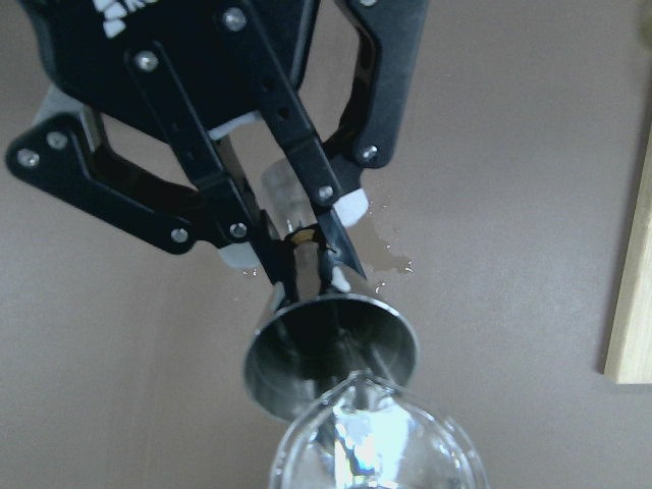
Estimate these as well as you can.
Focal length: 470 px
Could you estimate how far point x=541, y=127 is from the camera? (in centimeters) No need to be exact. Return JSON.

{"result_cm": 37}

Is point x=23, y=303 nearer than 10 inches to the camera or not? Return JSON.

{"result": false}

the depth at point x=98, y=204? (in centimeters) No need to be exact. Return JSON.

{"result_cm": 15}

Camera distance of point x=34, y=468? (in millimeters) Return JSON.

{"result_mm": 362}

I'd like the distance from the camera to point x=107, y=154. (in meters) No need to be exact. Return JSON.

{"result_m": 0.16}

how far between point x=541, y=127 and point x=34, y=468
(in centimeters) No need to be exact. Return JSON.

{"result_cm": 48}

